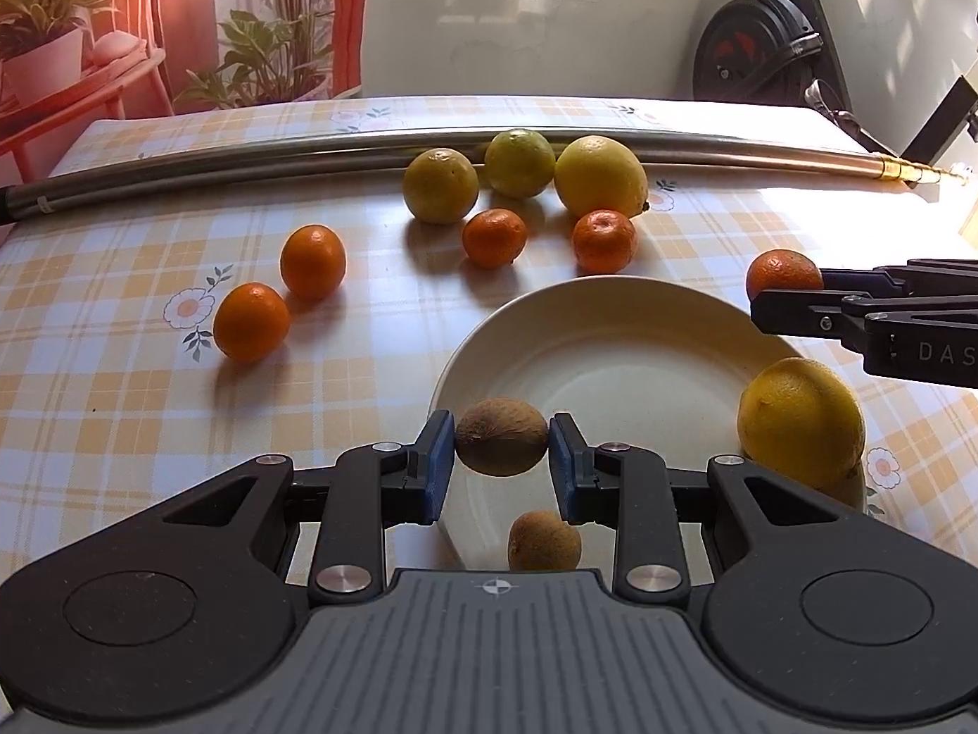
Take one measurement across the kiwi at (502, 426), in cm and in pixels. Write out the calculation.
Real size ≈ 2.3 cm
Edges: (502, 397), (502, 477)
Apparent size = 477 − 397 = 80 px
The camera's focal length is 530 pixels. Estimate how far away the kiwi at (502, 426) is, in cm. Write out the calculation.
Depth = focal length × real size ÷ apparent size = 530 × 2.3 ÷ 80 = 15.2 cm
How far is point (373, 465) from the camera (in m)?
0.095
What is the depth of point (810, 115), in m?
0.600
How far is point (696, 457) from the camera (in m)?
0.219
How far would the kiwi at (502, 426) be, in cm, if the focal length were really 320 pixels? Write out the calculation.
Depth = focal length × real size ÷ apparent size = 320 × 2.3 ÷ 80 = 9.2 cm
